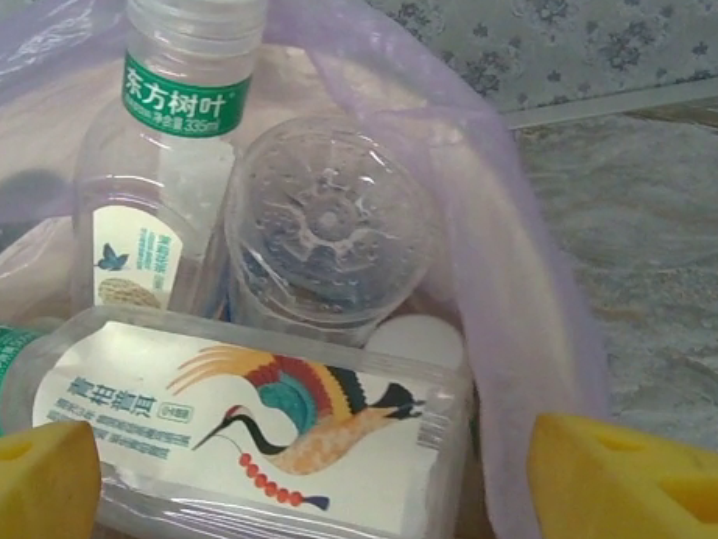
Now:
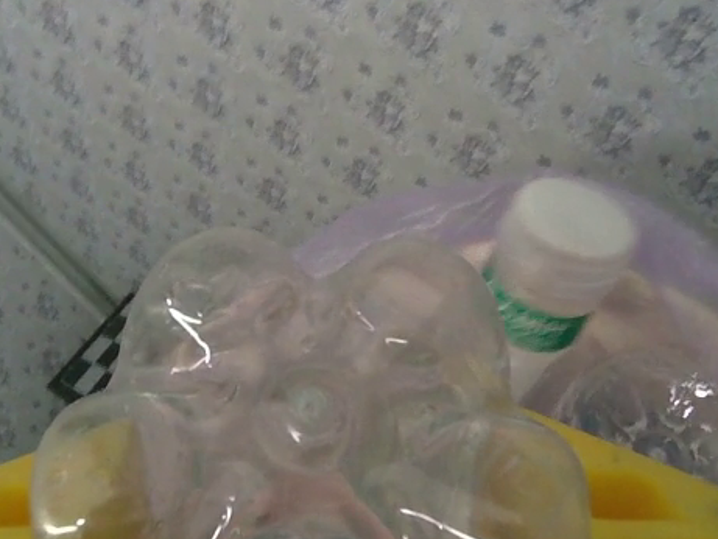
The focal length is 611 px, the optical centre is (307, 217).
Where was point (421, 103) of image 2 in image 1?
out of view
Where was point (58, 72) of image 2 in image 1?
out of view
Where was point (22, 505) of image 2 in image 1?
on the gripper
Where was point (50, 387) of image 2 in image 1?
out of view
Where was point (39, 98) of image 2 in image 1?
out of view
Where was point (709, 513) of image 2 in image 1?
on the gripper
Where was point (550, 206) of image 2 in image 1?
out of view
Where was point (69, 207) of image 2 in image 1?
out of view
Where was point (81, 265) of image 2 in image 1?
out of view
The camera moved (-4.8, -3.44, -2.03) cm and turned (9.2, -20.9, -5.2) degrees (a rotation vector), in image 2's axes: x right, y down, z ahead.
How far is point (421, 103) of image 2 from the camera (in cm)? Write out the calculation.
In image 1: out of view, so can't triangulate
Depth by eye: about 52.5 cm
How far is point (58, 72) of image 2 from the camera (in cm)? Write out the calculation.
In image 1: out of view, so can't triangulate
Depth by eye: about 66.7 cm
